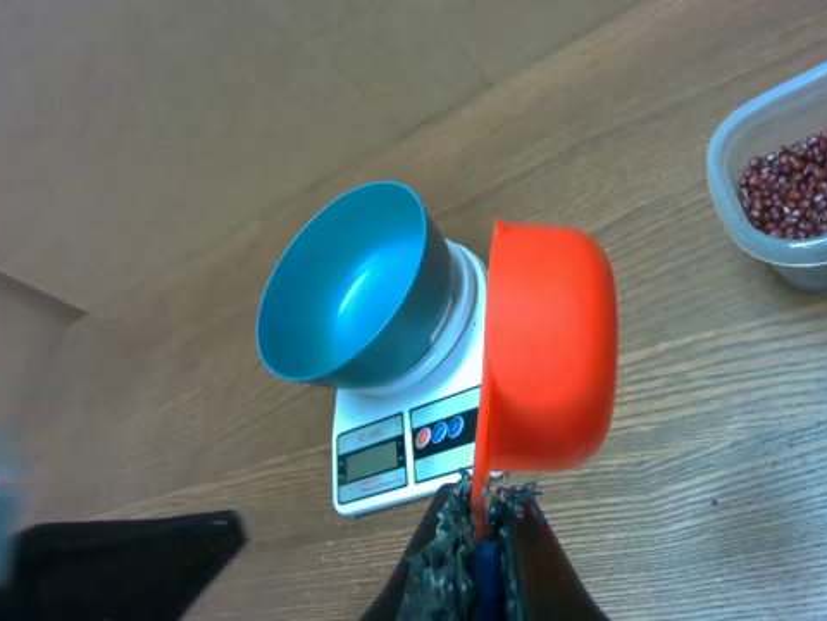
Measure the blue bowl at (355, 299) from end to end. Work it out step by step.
Actual span ≈ 15.6 cm
Opposite edges: (317, 383), (406, 186)
Span in pixels = √((406 − 317)² + (383 − 186)²) = 216 px
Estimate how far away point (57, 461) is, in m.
0.737
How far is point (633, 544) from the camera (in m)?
0.315
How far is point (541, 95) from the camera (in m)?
0.560
